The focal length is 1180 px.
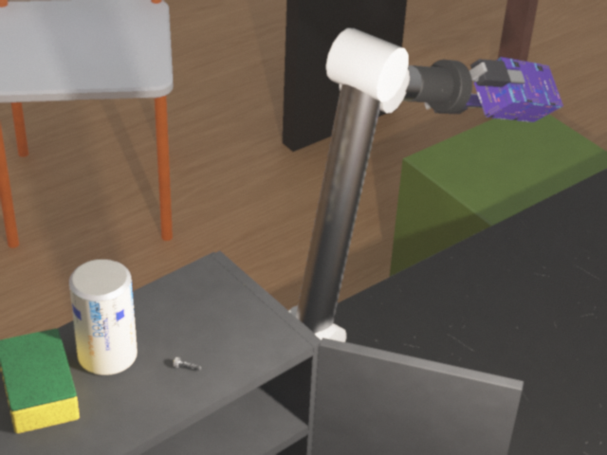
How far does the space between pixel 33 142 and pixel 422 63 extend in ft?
3.993

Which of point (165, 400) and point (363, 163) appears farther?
point (363, 163)

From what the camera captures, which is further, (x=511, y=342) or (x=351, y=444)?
(x=511, y=342)

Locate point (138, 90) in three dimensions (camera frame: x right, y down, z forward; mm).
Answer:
(-372, -310, 2666)

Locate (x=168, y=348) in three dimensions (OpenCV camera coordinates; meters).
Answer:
(-0.156, 0.140, 1.363)

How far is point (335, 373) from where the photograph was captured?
1.401 metres

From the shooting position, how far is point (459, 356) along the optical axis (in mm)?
1784

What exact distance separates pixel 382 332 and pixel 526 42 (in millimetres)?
1644

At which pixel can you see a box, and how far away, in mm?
[524,96], 1824 mm

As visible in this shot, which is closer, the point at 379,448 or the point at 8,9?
the point at 379,448

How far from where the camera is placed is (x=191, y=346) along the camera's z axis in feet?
4.485

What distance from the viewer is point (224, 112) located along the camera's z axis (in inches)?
134.42

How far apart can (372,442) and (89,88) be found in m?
1.445

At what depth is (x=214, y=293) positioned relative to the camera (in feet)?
4.716

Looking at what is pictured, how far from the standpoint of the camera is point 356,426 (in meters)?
1.448

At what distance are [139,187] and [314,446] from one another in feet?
5.707

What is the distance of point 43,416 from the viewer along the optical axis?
4.112ft

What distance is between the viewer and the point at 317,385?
142.1 cm
